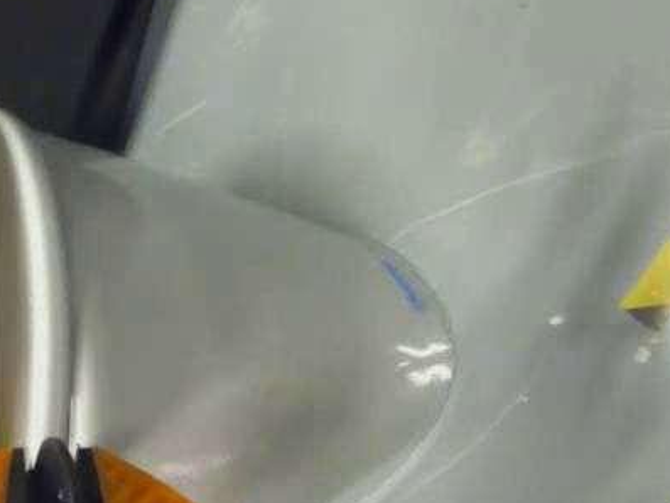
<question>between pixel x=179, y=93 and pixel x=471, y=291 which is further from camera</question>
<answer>Pixel x=179, y=93</answer>
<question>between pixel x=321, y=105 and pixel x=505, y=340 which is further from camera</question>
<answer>Pixel x=321, y=105</answer>
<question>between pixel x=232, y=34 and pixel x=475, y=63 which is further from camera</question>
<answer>Pixel x=232, y=34</answer>
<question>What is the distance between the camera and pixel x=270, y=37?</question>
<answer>Roughly 51 cm</answer>
